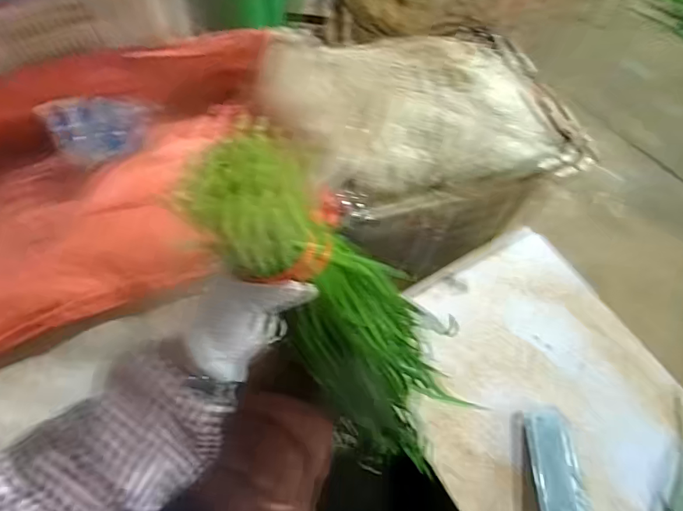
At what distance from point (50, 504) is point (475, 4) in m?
1.226

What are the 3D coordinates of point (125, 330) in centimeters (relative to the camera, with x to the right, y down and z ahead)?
(-31.6, 10.9, 67.9)

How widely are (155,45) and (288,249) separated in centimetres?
64.2

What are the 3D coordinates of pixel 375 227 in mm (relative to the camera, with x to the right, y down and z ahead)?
(67, -55, 880)

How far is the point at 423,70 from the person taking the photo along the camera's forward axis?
0.889m

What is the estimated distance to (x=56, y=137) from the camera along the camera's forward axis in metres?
0.690

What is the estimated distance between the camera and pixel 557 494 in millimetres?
611

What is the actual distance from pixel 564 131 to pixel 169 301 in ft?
2.539

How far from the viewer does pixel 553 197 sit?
4.220ft

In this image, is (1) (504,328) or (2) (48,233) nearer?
(2) (48,233)

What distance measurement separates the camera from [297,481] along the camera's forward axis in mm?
543

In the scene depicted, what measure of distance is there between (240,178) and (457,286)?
0.573 m

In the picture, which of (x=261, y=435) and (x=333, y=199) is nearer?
(x=261, y=435)

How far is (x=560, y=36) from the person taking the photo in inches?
47.10

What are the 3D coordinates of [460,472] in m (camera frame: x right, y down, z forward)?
(0.173, 0.314, 0.667)

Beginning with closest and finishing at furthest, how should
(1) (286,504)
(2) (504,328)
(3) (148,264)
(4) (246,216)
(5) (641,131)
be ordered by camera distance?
1. (4) (246,216)
2. (1) (286,504)
3. (3) (148,264)
4. (2) (504,328)
5. (5) (641,131)

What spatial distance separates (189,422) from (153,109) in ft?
1.865

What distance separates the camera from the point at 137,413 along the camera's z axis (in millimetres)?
369

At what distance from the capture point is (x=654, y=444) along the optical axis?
64.7 centimetres

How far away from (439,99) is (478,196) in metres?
0.198

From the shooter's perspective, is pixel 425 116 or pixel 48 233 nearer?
pixel 48 233

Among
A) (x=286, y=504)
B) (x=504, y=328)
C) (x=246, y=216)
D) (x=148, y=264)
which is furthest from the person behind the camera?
(x=504, y=328)

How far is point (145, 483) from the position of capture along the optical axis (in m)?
0.365
